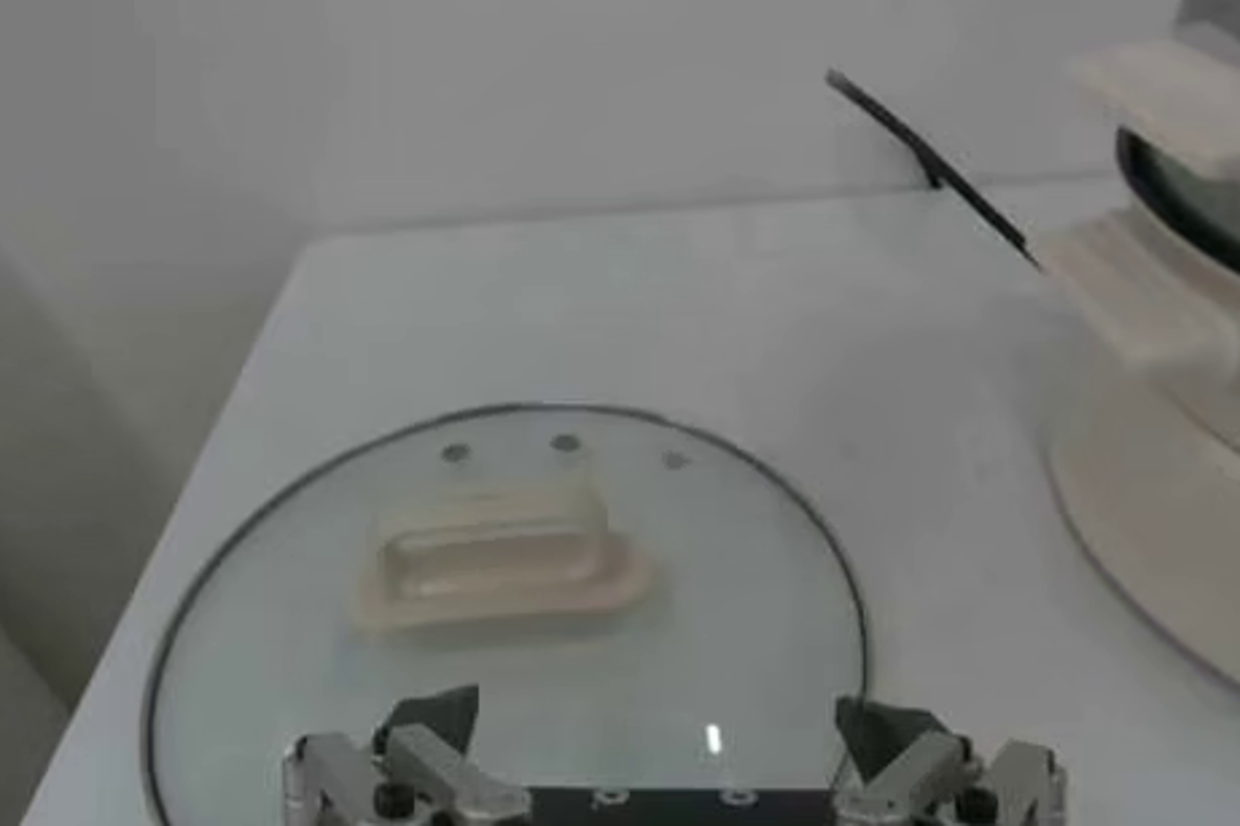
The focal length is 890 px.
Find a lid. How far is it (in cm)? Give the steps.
Pixel: (563, 555)
Edges: (144, 768), (828, 534)
Size in the image = √((828 − 144)² + (768 − 534)²) = 723 px
Actual size ≈ 28.5 cm
Depth = focal length × actual size / size in the image = 890 × 28.5 / 723 = 35.1 cm
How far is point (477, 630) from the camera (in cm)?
35.4
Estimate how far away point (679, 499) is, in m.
0.408
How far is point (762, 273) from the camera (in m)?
0.563
